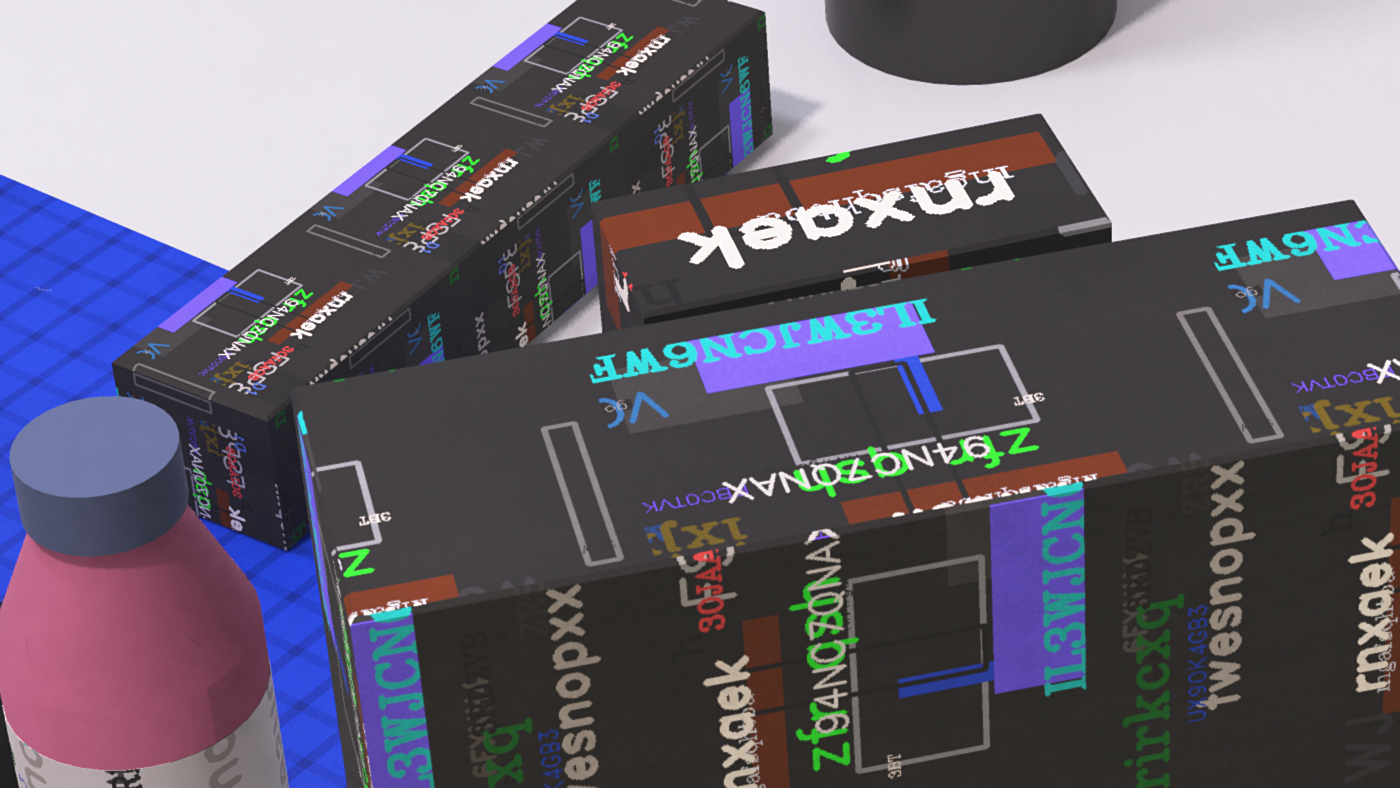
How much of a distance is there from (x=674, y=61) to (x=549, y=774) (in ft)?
1.477

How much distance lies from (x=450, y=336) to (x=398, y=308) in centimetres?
2.3

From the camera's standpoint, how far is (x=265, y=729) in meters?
0.792

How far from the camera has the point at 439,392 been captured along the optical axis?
2.069 feet

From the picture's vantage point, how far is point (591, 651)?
601 mm

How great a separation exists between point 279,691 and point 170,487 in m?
0.162

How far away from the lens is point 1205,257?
0.647 m

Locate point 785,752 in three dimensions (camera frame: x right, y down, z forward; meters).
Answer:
(0.012, 0.051, 0.619)

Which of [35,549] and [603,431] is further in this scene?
[35,549]

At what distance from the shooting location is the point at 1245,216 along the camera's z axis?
1.039 metres

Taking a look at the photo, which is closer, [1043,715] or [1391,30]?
[1043,715]

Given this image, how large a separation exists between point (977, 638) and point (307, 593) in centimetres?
35.0

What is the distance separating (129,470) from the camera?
0.756 m

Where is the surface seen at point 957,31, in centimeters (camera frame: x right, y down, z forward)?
(6.5, -9.1, 108.6)

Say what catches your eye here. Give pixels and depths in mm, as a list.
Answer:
- box [450, 236]: 985 mm

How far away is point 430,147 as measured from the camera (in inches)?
40.02

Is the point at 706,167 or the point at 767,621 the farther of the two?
the point at 706,167

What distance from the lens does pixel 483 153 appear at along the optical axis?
1.013 meters
